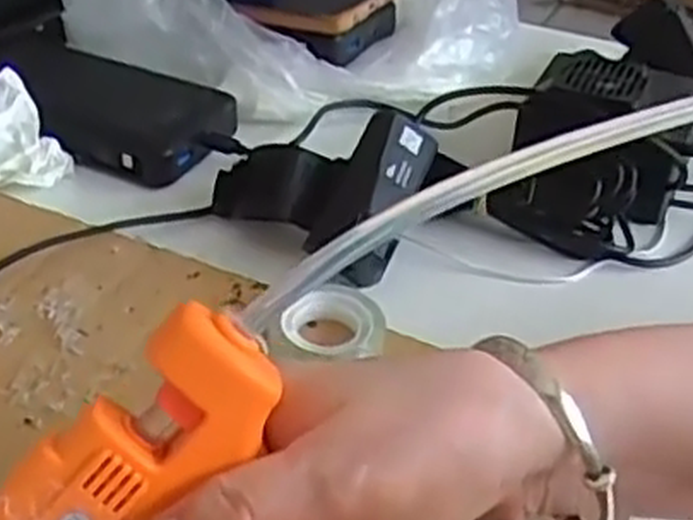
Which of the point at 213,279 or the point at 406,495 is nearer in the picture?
the point at 406,495

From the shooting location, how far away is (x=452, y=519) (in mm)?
257

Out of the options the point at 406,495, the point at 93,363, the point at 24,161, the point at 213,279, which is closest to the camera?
the point at 406,495

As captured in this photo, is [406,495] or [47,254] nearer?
[406,495]

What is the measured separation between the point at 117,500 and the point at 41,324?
0.16 metres

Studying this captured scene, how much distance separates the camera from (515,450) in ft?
0.84

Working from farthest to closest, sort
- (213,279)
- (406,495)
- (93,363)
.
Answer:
(213,279) > (93,363) > (406,495)

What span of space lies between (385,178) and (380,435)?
18.9cm

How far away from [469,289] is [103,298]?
0.537 feet

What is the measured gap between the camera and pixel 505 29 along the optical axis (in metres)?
0.60

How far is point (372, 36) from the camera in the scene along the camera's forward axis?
57.6 cm

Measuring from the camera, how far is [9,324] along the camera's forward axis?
0.40 metres

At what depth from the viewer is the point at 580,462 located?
0.27 m

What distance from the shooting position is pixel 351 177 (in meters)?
0.44

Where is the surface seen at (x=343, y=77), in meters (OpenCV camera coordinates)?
(-0.002, -0.099, 0.533)

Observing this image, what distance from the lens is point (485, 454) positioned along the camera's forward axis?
0.25 meters

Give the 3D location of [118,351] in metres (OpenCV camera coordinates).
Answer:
(-0.090, 0.036, 0.385)

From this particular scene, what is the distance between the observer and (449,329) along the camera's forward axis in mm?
472

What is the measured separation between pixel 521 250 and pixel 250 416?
0.22m

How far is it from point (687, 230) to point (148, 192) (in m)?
0.26

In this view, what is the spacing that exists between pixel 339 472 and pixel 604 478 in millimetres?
73

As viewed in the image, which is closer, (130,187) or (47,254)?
(47,254)

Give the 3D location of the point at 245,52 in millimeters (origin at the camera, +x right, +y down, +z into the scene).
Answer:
(-54, -111, 518)
